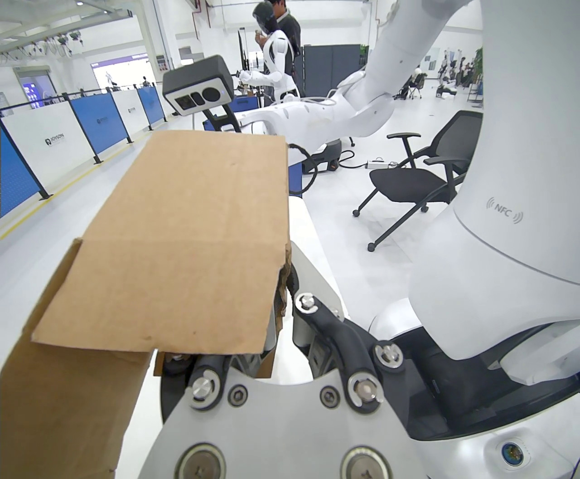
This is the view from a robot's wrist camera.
From the viewpoint of this photo, the point at (234, 295) is 7 centimetres away.
Looking at the point at (248, 235) and the point at (189, 17), the camera sits closer to the point at (248, 235).
The distance between the lens and the carton wall near (190, 236) is 8 centimetres.
